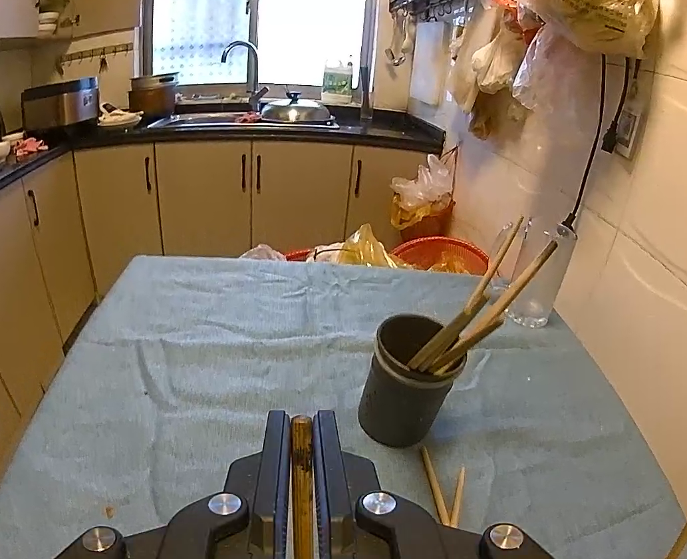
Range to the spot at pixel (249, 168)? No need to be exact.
143 centimeters

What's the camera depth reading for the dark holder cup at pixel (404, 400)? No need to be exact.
33 centimeters

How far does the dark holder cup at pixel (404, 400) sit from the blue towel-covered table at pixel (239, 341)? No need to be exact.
22 centimeters

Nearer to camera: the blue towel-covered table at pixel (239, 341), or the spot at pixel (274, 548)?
The spot at pixel (274, 548)

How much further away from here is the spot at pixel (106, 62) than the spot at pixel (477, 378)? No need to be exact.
108 centimeters

